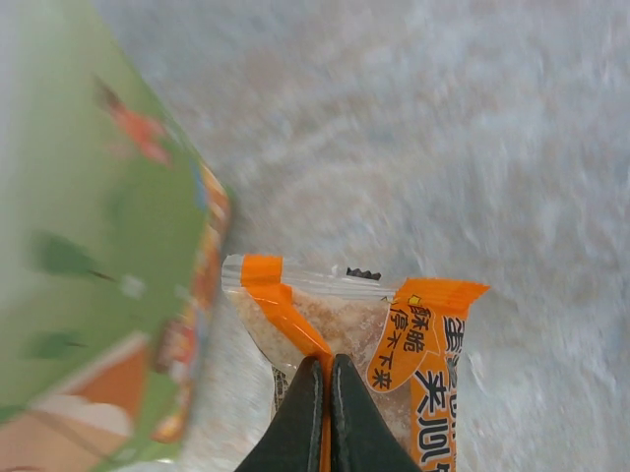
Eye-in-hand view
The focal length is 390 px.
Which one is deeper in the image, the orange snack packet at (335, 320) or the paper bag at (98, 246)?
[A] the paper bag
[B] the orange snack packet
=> [A]
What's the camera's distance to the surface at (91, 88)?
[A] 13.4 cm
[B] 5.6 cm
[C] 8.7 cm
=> [A]
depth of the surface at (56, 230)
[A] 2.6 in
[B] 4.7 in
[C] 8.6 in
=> [B]
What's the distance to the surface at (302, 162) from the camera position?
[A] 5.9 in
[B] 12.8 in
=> [B]
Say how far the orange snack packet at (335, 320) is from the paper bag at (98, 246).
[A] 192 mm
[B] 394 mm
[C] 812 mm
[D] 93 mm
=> [D]
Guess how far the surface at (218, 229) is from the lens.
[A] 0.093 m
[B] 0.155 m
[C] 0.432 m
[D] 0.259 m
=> [D]
